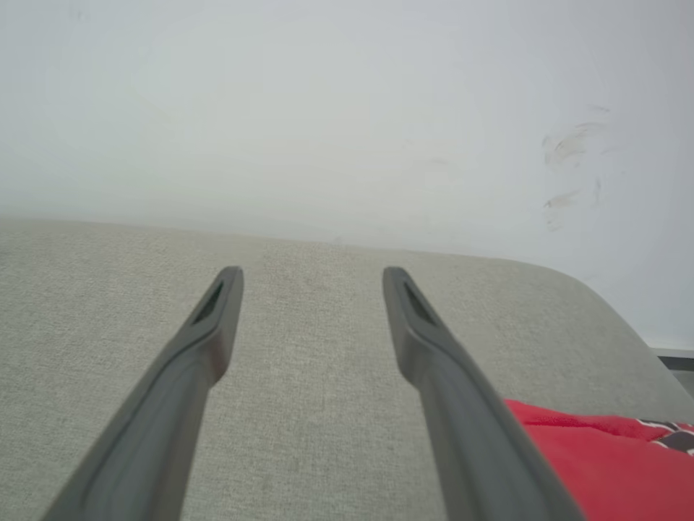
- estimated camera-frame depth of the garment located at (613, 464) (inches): 8.0
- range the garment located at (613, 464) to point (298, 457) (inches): 7.0
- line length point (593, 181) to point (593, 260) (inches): 6.3
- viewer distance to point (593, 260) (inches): 26.5
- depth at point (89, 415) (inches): 8.4
